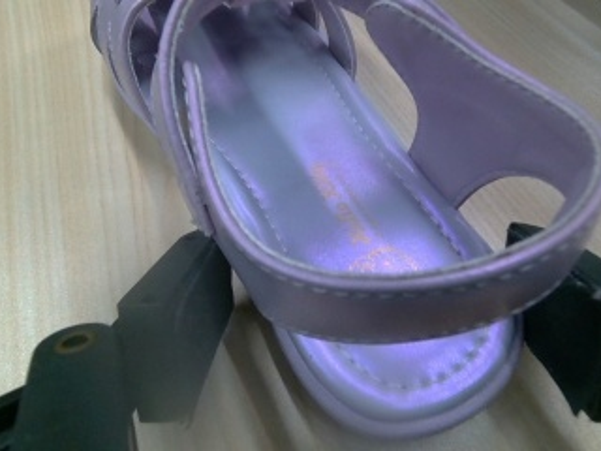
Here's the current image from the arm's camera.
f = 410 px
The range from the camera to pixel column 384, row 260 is 94 mm.
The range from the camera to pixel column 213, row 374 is 100 mm.
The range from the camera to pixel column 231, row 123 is 120 mm.
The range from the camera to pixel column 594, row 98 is 134 mm.
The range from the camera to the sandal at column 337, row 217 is 101 mm.
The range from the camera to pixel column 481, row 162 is 78 mm.
